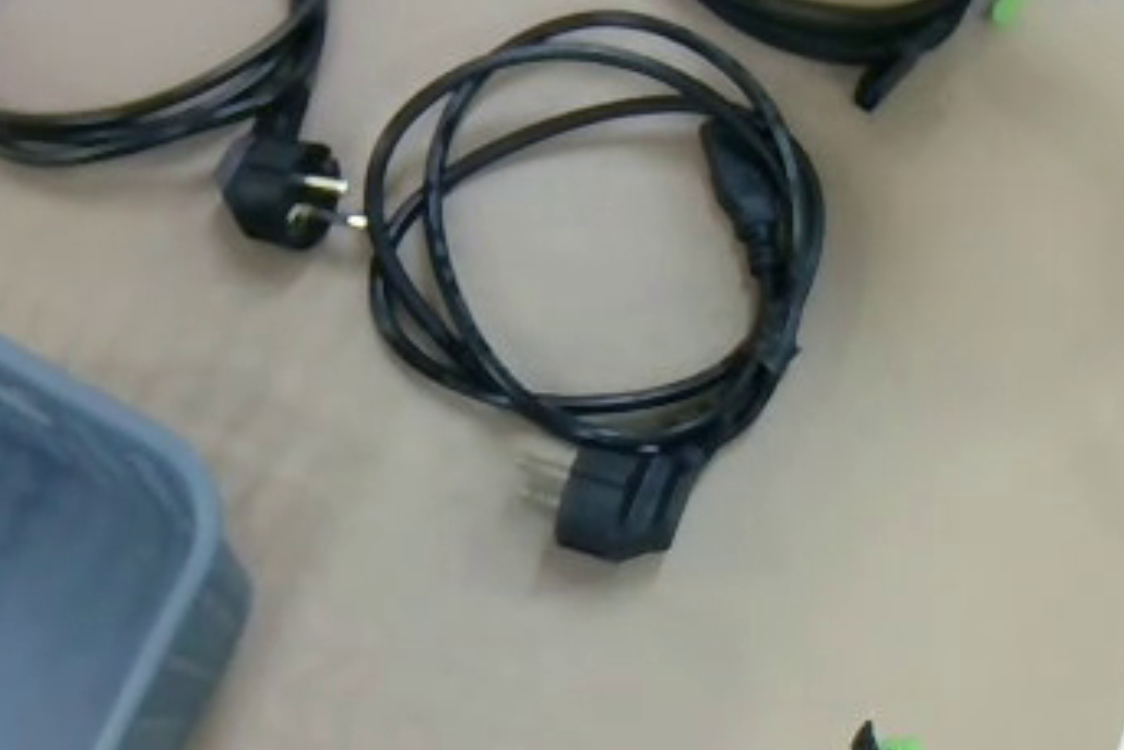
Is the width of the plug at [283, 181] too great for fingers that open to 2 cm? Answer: yes
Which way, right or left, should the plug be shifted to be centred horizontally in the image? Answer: right
